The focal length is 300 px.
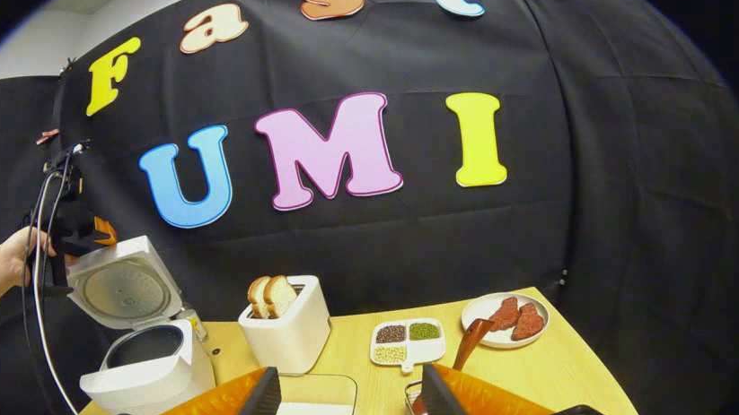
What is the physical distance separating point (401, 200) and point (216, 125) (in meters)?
0.574

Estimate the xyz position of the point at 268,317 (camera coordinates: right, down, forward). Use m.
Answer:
(-0.192, 0.237, 0.487)

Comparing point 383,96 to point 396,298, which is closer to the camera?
point 383,96

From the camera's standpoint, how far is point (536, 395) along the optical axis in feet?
1.000

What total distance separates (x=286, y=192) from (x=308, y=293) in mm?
326

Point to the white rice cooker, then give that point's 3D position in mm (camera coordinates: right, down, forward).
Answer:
[153,371], at (-325, 268, 267)

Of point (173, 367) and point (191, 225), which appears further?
point (191, 225)

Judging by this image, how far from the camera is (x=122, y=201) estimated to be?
685mm

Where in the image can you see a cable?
(39,317)

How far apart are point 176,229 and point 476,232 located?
901mm

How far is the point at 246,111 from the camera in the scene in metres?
0.708

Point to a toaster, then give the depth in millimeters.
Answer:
(289, 328), 460 millimeters

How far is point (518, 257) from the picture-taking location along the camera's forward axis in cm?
80.3

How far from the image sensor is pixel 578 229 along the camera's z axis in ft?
2.511

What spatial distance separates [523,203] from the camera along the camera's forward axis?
77.8 cm

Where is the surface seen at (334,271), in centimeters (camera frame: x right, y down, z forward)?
(-9.8, 20.3, 78.4)

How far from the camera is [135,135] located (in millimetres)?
650

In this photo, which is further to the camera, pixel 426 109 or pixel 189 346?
pixel 426 109

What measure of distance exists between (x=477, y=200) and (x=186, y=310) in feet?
2.831

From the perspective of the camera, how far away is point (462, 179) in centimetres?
76.1

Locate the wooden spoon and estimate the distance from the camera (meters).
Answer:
(470,340), 0.312 meters
